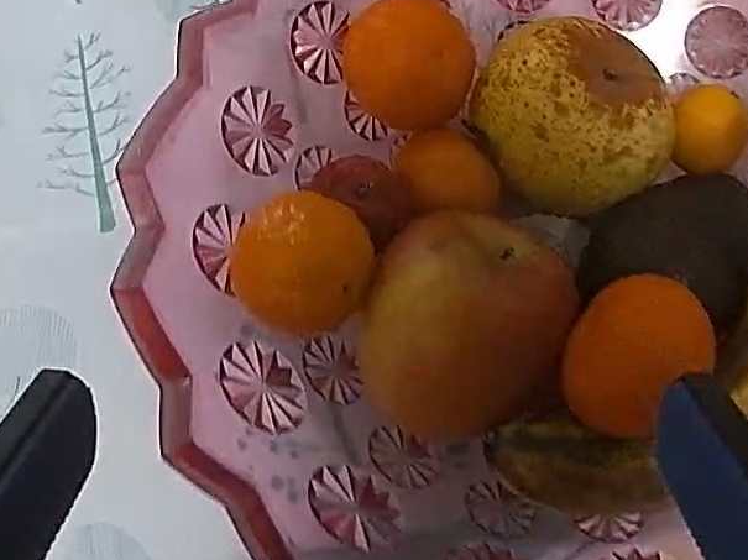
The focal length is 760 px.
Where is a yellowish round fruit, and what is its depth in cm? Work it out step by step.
Pixel: (573, 115)
Edges: (521, 26), (625, 197)
Apparent span = √((625 − 521)² + (197 − 26)²) = 200 px
True span ≈ 6.7 cm
Distance = focal length × true span ÷ apparent span = 760 × 6.7 ÷ 200 = 25.5 cm
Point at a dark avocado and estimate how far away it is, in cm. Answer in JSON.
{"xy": [690, 226], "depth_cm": 22.5}
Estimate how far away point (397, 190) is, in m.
0.24
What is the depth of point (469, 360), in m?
0.20
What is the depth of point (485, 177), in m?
0.25
